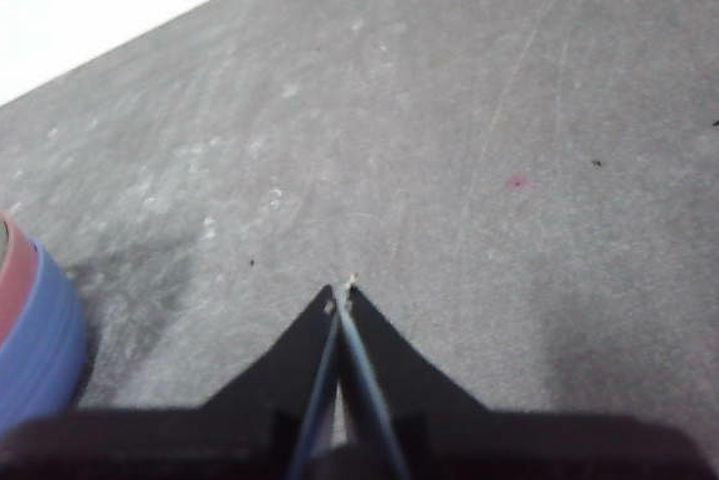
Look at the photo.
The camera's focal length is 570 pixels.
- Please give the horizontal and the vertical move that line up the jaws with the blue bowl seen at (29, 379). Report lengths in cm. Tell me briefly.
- 15.1 cm to the left and 11.4 cm down.
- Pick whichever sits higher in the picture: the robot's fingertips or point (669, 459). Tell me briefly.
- In the picture, the robot's fingertips appear higher than point (669, 459).
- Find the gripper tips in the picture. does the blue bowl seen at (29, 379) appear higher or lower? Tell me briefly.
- In the picture, the blue bowl seen at (29, 379) appears lower than the gripper tips.
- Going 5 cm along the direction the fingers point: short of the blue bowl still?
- Yes.
